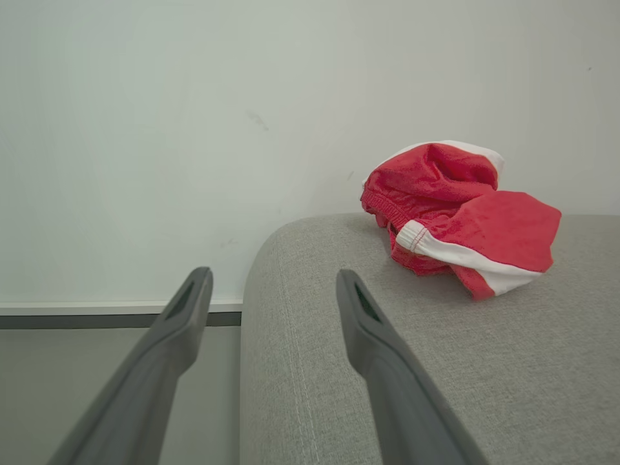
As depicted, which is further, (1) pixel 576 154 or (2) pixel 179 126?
(1) pixel 576 154

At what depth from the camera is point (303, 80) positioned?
0.483m

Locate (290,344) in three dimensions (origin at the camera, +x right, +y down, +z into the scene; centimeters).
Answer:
(-1.7, 9.1, 25.0)

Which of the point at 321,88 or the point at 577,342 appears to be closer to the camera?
the point at 577,342

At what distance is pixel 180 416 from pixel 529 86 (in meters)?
0.791

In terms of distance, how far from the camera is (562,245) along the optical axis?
353 mm

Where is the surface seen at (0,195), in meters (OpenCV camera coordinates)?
(-0.517, -0.065, 0.466)

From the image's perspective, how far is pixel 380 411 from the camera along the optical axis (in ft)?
0.231

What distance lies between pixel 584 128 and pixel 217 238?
686mm

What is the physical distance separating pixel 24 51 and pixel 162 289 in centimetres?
43.3

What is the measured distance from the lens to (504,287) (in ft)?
0.803

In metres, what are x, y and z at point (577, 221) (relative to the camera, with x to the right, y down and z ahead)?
(0.332, -0.014, 0.415)

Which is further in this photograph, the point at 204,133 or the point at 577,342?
the point at 204,133

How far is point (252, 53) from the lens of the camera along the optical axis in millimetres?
455

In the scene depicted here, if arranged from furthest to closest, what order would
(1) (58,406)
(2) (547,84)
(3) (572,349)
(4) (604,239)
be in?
(2) (547,84) > (1) (58,406) > (4) (604,239) > (3) (572,349)

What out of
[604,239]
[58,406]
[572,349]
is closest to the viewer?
[572,349]

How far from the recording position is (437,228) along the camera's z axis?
0.755 ft

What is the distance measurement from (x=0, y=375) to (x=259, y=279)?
22.29 inches

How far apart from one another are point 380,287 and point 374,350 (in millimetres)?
210

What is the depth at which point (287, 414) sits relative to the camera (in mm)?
205

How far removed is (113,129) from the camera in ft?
1.510

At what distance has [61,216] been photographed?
503 mm

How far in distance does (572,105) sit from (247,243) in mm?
610
